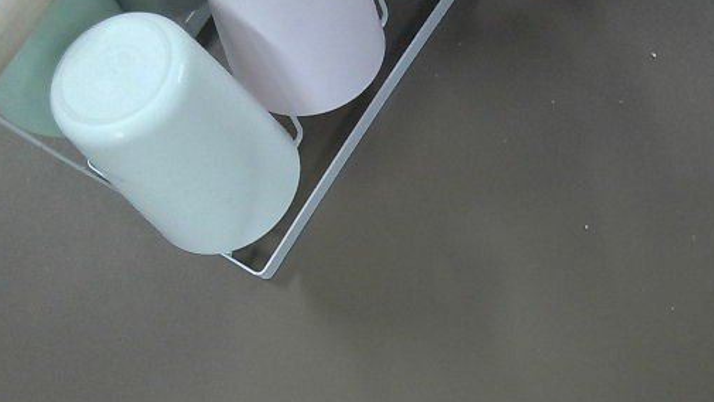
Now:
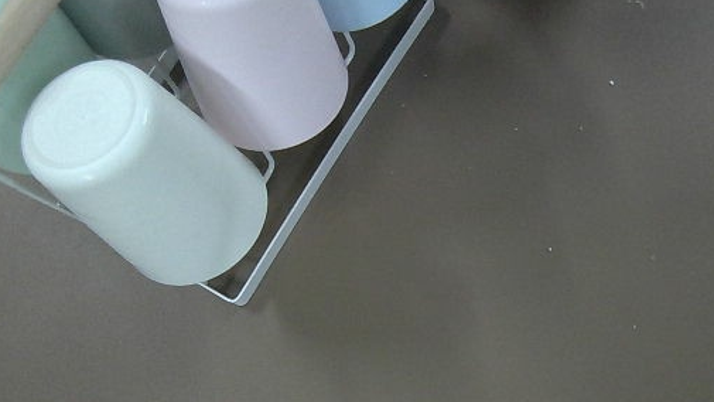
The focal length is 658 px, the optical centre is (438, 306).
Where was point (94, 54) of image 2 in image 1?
[123, 10]
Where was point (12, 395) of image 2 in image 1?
[31, 365]
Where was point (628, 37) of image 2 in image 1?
[672, 7]
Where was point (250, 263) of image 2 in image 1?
[277, 236]
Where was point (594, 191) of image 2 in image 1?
[633, 167]
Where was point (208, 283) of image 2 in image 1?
[233, 255]
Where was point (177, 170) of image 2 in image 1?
[211, 131]
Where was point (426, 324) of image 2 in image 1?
[456, 301]
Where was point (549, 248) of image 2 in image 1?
[585, 225]
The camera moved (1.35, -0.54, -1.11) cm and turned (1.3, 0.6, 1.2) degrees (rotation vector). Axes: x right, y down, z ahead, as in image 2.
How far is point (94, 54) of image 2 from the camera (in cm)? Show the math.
In image 1: (123, 10)
Lens distortion: small
Without the rotation = (123, 10) rotated by (-1.3, -0.6, -1.2) degrees = (112, 33)
Disparity in y = 33 − 54 = -21 px
Pixels from centre = 33 − 306 = -273 px
Depth = (focal length × move down − pixels from centre × move ahead) ÷ disparity = (658 × (-0.54) − (-273) × (-1.11)) ÷ (-21) = (-355.32 − 303.03) ÷ (-21) = -658.35 ÷ (-21) = 31.4 cm
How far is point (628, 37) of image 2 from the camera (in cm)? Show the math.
In image 1: (672, 7)
Lens distortion: small
Without the rotation = (672, 7) rotated by (-1.3, -0.6, -1.2) degrees = (656, 21)
Disparity in x = 656 − 628 = 28 px
Pixels from centre = 656 − 438 = 218 px
Depth = (focal length × move right − pixels from centre × move ahead) ÷ disparity = (658 × 1.35 − 218 × (-1.11)) ÷ 28 = (888.3 − (-241.98)) ÷ 28 = 1130.28 ÷ 28 = 40.4 cm
